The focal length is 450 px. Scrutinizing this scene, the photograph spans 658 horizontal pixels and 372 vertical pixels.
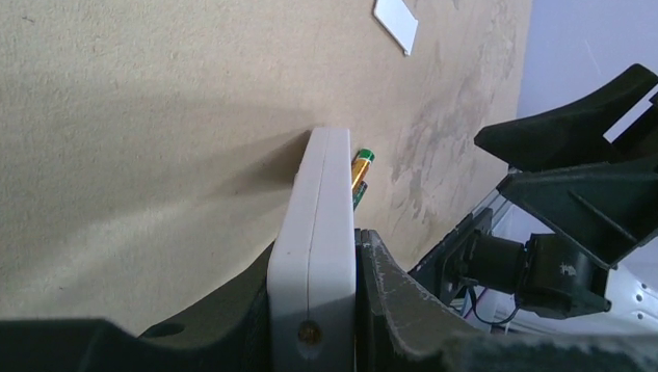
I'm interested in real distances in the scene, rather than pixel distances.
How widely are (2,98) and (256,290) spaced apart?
8.6 centimetres

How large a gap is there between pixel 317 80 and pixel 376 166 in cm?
9.9

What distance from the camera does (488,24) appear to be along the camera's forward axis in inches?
18.49

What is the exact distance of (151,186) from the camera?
16.2 centimetres

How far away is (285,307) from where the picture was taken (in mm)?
96

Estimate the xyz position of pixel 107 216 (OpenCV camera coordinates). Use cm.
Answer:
(-7.3, 1.0, 15.1)

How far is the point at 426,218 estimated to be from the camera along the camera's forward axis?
0.43 metres

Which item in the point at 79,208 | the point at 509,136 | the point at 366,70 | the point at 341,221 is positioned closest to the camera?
the point at 341,221

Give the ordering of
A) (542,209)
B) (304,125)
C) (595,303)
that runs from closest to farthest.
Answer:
(304,125), (542,209), (595,303)

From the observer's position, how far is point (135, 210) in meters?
0.16

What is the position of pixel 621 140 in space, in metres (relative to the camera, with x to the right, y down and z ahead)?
(0.197, -0.030, 0.287)

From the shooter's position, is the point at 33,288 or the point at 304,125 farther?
the point at 304,125

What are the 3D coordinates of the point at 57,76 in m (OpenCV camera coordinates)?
(-0.077, -0.031, 0.129)

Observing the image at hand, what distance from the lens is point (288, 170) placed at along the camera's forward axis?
8.95 inches

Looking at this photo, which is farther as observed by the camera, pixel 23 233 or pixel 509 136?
pixel 509 136

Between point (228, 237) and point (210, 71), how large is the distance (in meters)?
0.07

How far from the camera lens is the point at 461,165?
48.7 centimetres

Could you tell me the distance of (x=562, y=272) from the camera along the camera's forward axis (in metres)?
0.46

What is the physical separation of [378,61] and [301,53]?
3.19 inches

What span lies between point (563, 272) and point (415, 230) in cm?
18.0

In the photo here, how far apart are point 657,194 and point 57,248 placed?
0.28 meters

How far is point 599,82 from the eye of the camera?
66.1 cm

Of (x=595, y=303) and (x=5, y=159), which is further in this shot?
(x=595, y=303)
